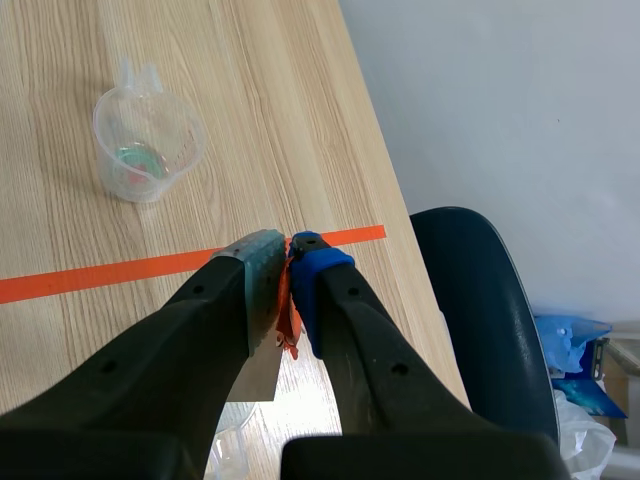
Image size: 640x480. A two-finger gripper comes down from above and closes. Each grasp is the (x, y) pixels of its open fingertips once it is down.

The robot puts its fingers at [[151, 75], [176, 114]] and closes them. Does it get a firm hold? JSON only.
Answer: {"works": false, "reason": "finger_hits_object"}

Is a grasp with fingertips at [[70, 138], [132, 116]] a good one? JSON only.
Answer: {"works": false, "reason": "slips"}

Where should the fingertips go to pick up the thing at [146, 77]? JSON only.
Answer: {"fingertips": [[81, 114], [124, 131]]}

